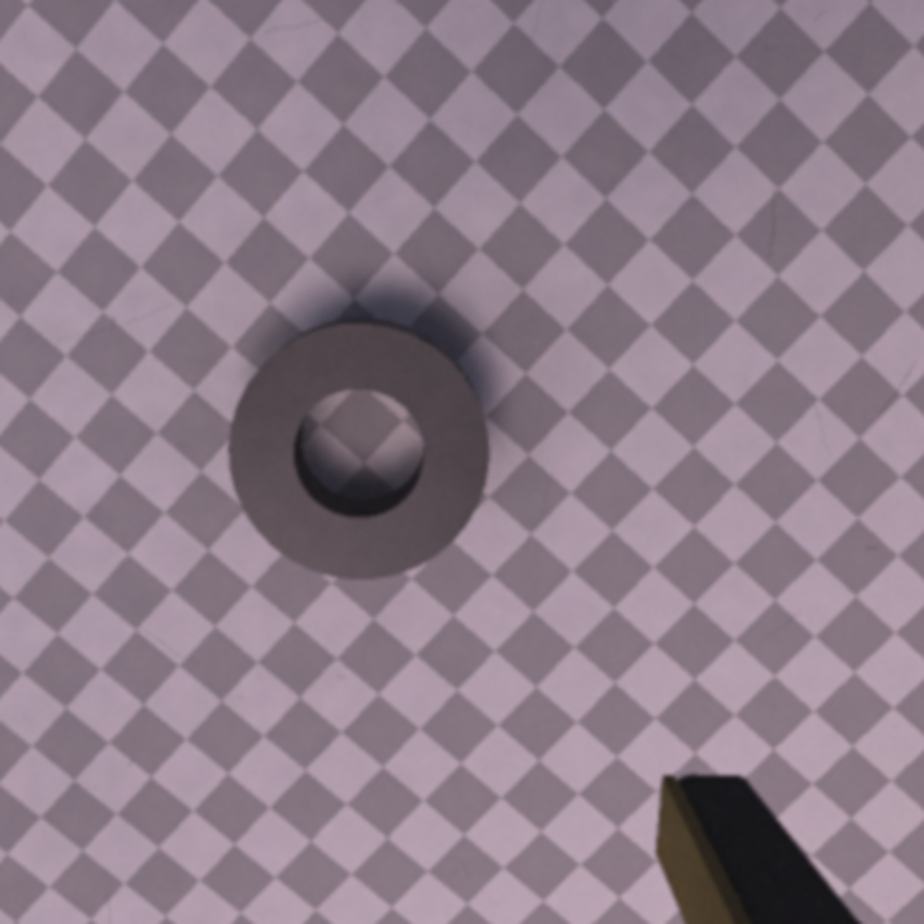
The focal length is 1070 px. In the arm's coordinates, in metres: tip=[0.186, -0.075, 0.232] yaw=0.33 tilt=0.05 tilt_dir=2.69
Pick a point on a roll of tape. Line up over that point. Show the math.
Roll of tape: at (327, 515)
Spot straight below the gripper: (356, 456)
Gap right in the picture ≈ -0.006 m
Gap up in the picture ≈ -0.012 m
Picture right, in the arm's axes = (cos(yaw), sin(yaw)) = (cos(0.33), sin(0.33)) = (0.946, 0.324)
Picture up, in the arm's axes = (-sin(yaw), cos(yaw)) = (-0.324, 0.946)
Move = gap right · picture right + gap up · picture up = -0.006 · (0.946, 0.324) + (-0.012) · (-0.324, 0.946) = (-0.002, -0.013) m
Target = tip + move = (0.186, -0.075) + (-0.002, -0.013) = (0.184, -0.088) m
Length of the move = √((-0.002)² + (-0.013)²) = 0.013 m
Lined up before moving (within 0.02 m)? 0.013 < 0.02, so yes
